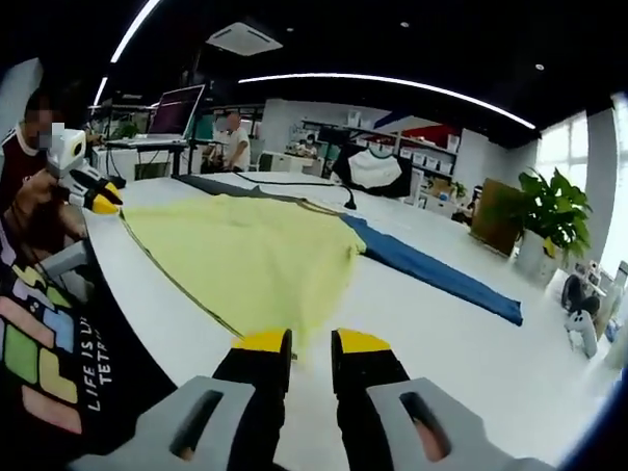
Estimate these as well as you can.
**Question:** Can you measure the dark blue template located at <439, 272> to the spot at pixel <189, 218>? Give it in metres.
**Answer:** around 0.427 m

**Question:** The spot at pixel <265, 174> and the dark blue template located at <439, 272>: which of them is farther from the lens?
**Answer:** the spot at pixel <265, 174>

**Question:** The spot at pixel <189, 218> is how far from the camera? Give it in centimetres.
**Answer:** around 32.0 cm

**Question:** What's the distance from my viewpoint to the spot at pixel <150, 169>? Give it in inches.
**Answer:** around 61.9 in

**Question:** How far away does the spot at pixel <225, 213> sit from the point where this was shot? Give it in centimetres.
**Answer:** around 37.0 cm

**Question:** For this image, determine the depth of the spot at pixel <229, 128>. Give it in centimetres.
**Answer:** around 220.0 cm

